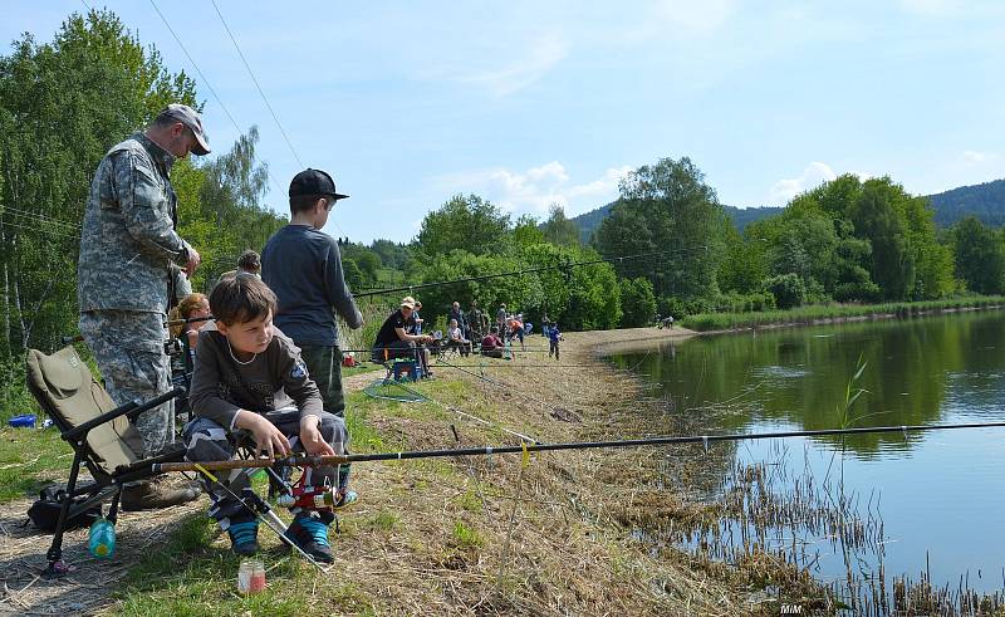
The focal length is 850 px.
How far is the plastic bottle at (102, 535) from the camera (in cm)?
354.3
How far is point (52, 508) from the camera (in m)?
4.098
